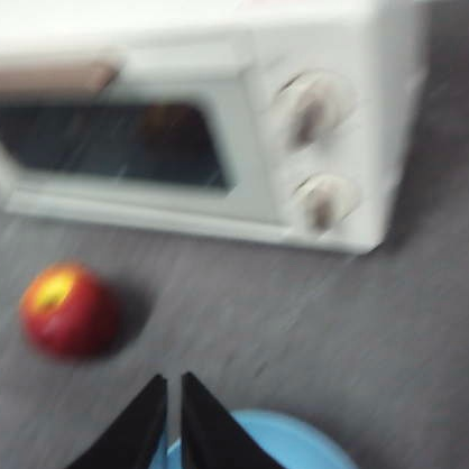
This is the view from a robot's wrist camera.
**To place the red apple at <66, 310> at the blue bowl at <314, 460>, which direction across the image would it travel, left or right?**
right

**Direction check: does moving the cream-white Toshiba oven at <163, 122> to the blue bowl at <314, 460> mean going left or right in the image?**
right

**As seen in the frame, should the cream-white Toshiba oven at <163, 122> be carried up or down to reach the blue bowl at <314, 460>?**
down

